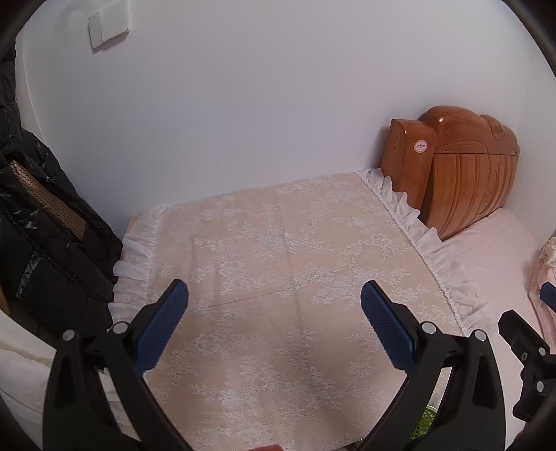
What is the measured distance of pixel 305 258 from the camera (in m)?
0.404

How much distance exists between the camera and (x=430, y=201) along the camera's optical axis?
0.543 meters

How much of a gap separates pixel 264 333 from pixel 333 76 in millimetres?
539

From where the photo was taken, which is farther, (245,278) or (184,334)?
(245,278)

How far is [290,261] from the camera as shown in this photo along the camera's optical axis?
1.317 ft

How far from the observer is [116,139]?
0.361 metres

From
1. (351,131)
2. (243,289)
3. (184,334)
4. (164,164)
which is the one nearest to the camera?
(184,334)

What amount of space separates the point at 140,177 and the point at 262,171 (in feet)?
1.022

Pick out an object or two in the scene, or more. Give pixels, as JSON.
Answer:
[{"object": "dark jacket", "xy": [45, 243]}]

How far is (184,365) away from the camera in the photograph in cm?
26.6

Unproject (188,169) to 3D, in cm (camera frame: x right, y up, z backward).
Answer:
(-20.5, 13.6, -47.3)

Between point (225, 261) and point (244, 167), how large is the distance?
23.7 centimetres

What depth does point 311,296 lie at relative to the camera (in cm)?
34.9

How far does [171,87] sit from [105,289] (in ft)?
1.393

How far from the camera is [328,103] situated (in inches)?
17.15

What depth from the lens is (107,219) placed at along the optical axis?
1.602 feet

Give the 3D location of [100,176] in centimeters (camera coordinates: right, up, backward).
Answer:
(-44.2, 12.7, -40.1)

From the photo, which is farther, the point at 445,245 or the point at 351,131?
the point at 351,131
